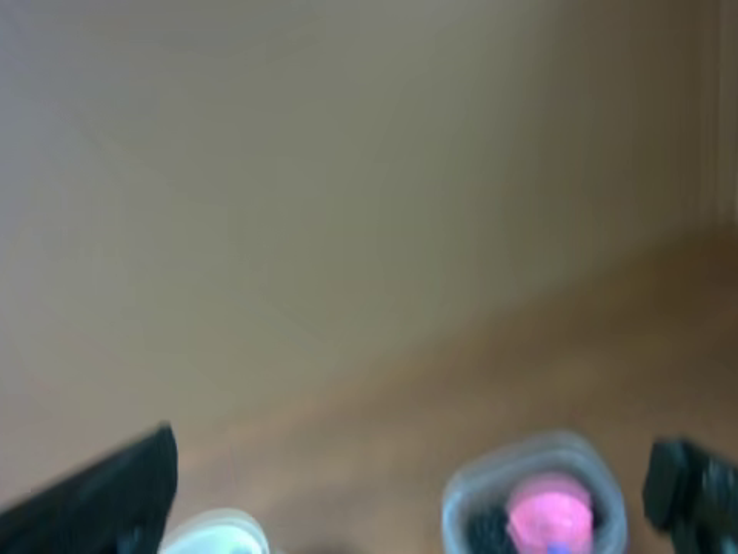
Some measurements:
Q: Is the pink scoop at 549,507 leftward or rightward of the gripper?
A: Right, no doubt.
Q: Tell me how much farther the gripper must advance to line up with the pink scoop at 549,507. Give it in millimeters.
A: Around 271 mm forward.
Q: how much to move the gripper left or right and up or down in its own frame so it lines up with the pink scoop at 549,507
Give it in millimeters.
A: Shift 123 mm right and 328 mm down.
